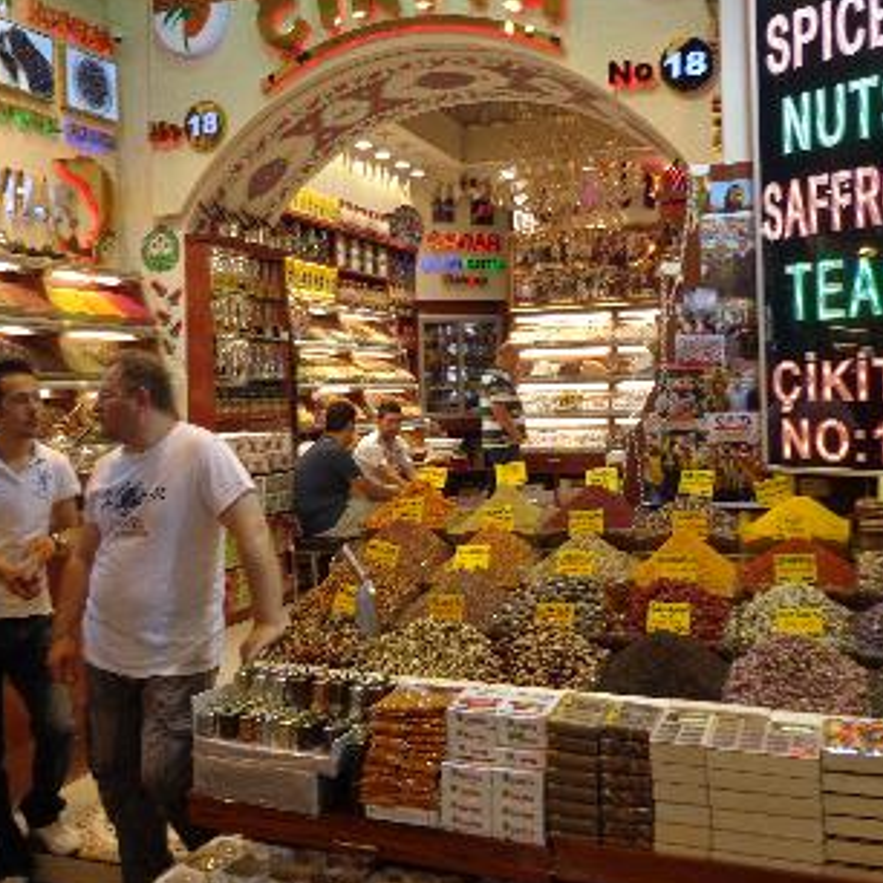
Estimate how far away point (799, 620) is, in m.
3.06
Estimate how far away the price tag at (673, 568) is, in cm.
351.6
